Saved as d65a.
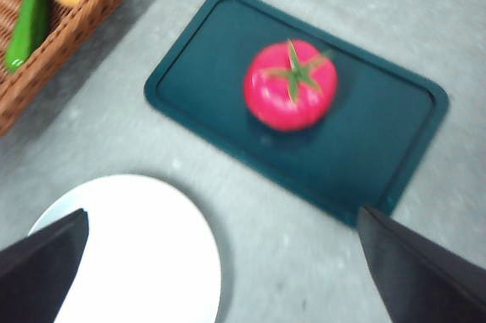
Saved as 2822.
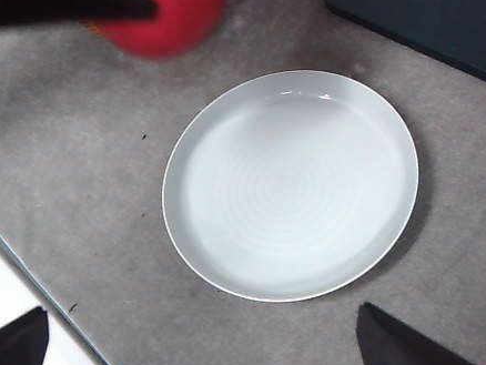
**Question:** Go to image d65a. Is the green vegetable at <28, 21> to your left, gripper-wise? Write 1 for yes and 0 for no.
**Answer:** 1

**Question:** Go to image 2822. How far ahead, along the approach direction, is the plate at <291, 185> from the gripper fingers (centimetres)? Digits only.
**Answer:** 24.8

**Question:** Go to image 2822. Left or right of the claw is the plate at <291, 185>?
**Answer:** right

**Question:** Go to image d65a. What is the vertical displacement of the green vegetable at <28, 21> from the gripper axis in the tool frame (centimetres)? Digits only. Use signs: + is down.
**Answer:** -3.3

